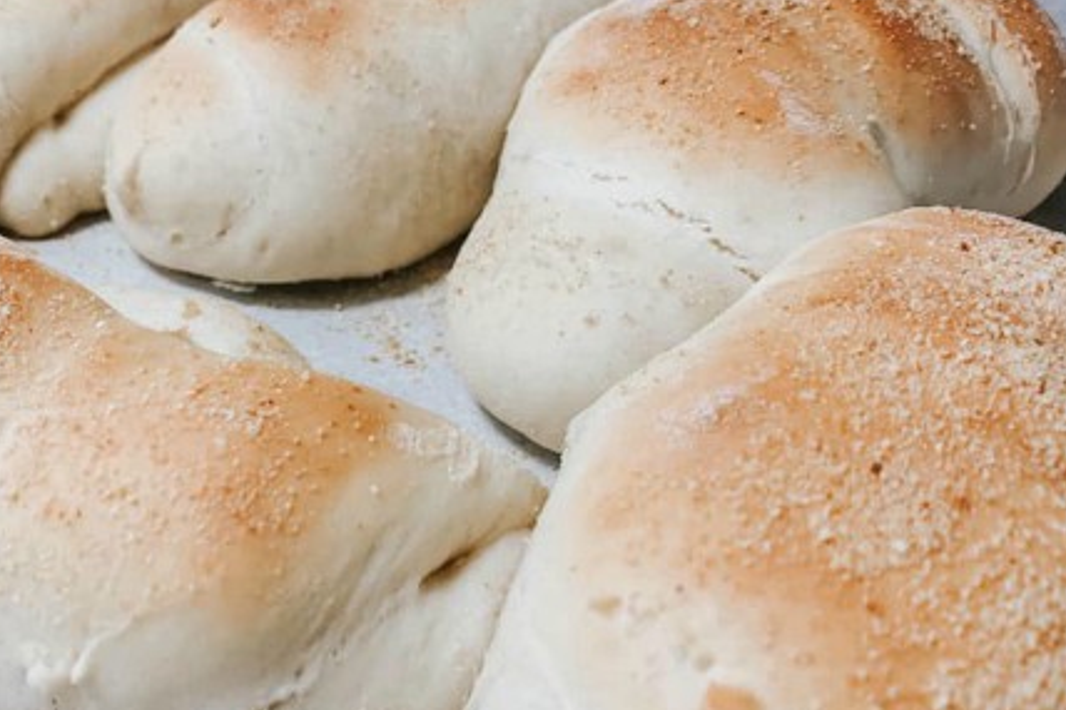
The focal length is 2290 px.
Depth of the baked bread roll @ (743,153) from the viewer?
1. 69.3 centimeters
2. 35.2 centimeters
2. 35.2 centimeters
Tell me the distance between the camera and the point at (21,138).
1. 114.3 centimeters
2. 69.2 centimeters
3. 25.4 centimeters
4. 41.9 centimeters
4. 41.9 centimeters
I'd like the distance from the camera to the point at (631,554).
1. 28.4 centimeters
2. 58.5 centimeters
1. 28.4 centimeters
Compute the norm of the vector from the point at (631,554) to the baked bread roll @ (743,153).
1. 50.1 centimeters
2. 9.2 centimeters
3. 16.2 centimeters
4. 28.4 centimeters
2. 9.2 centimeters
Camera-to-point at (982,624) range?
1. 13.6 centimeters
2. 19.3 centimeters
3. 38.6 centimeters
4. 27.3 centimeters
4. 27.3 centimeters
